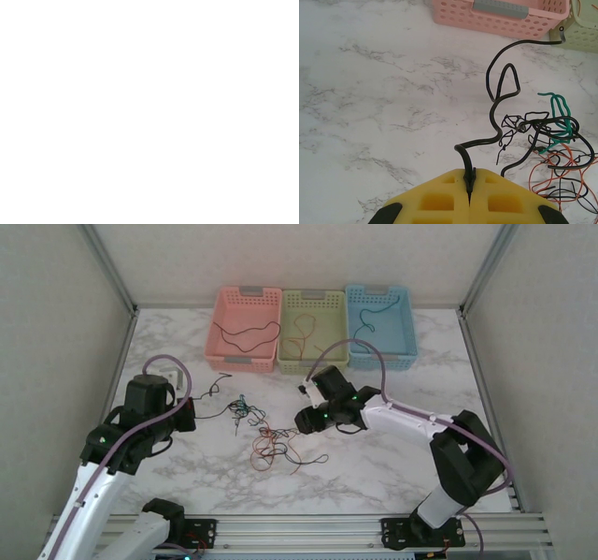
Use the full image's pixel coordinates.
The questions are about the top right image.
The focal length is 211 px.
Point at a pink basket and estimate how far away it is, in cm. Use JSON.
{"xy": [501, 20], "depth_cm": 32.5}
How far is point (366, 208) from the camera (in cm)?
27.6
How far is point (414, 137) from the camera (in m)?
0.310
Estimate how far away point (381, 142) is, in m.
0.300
